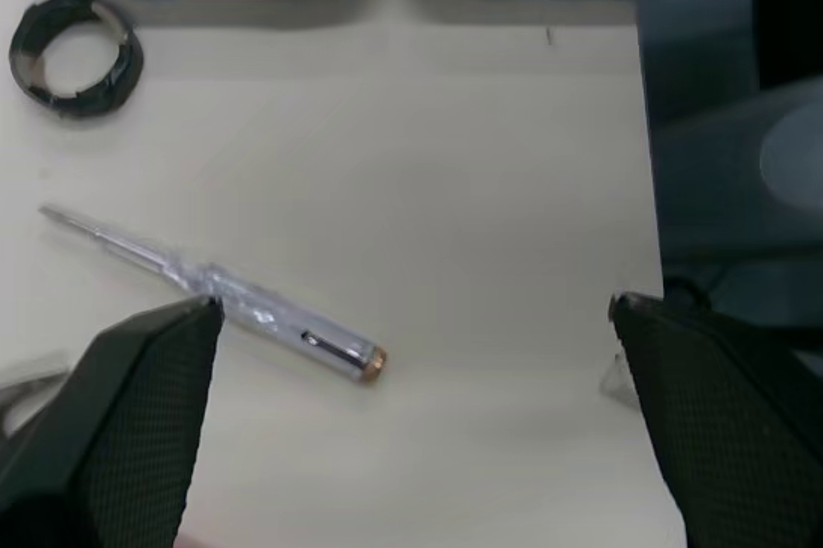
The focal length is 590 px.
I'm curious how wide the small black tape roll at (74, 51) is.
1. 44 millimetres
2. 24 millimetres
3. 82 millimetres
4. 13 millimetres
1
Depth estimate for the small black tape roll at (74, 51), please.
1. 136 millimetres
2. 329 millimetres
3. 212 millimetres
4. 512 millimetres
3
